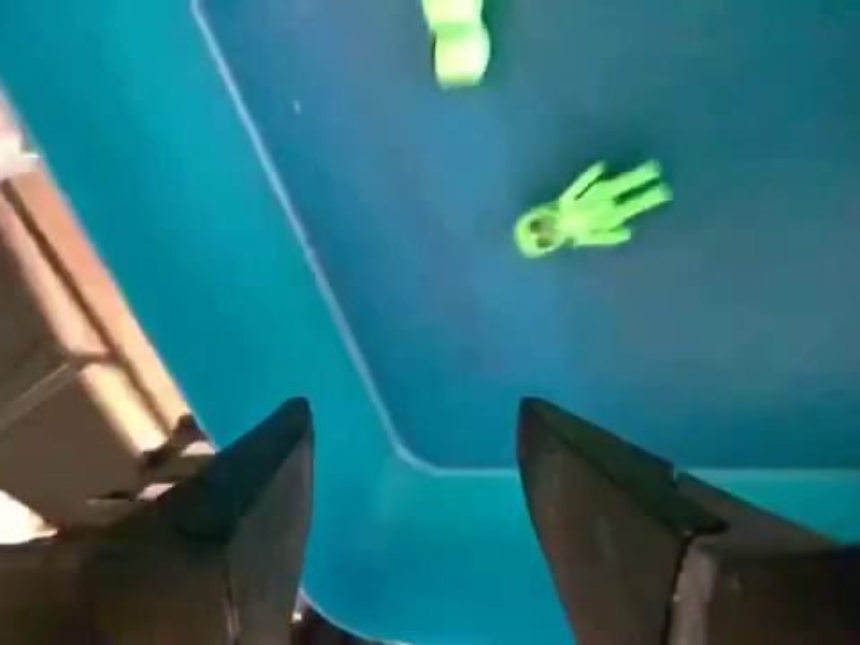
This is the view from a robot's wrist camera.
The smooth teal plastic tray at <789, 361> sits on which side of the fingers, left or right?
right
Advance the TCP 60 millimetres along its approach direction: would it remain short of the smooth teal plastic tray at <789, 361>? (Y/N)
N
